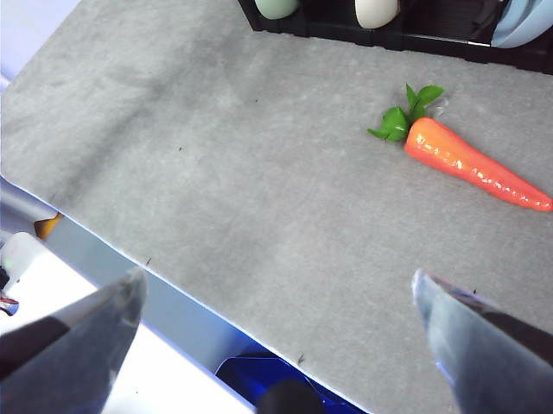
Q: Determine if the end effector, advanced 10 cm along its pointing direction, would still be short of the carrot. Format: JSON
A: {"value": true}
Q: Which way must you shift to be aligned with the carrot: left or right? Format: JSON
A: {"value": "right"}
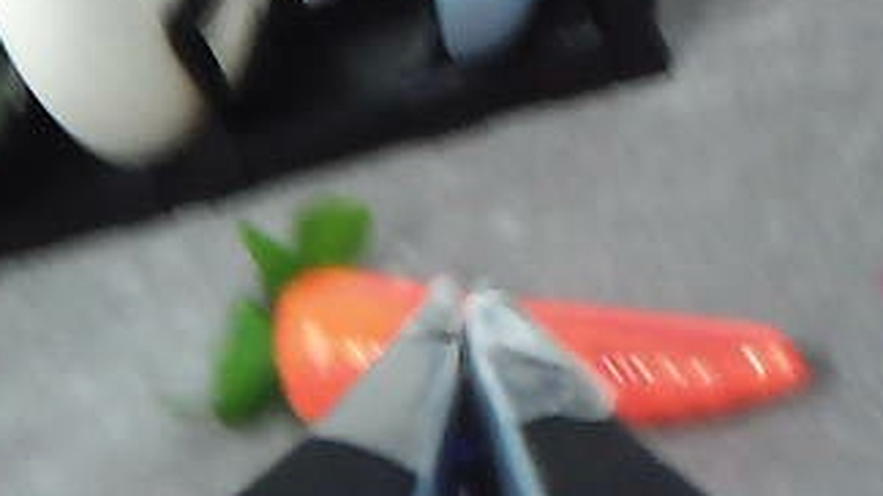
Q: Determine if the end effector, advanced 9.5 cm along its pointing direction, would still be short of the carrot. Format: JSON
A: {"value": true}
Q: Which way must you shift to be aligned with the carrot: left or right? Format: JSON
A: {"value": "right"}
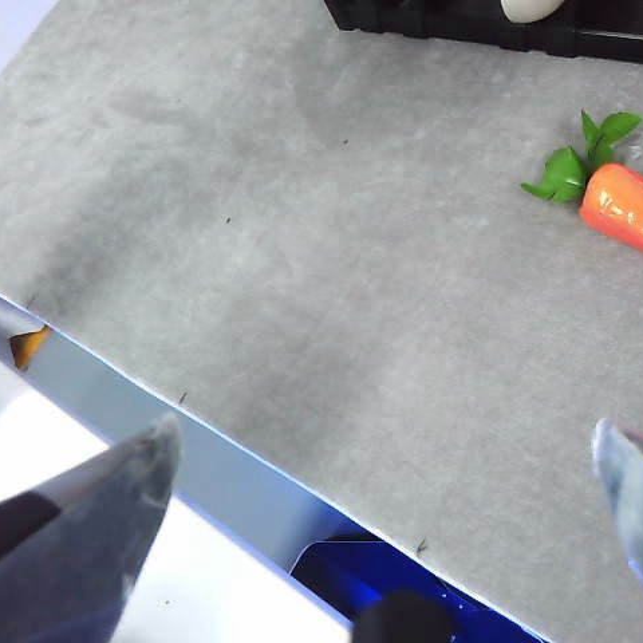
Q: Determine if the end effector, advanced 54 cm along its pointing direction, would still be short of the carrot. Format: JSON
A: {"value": false}
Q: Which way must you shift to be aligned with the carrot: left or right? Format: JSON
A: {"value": "right"}
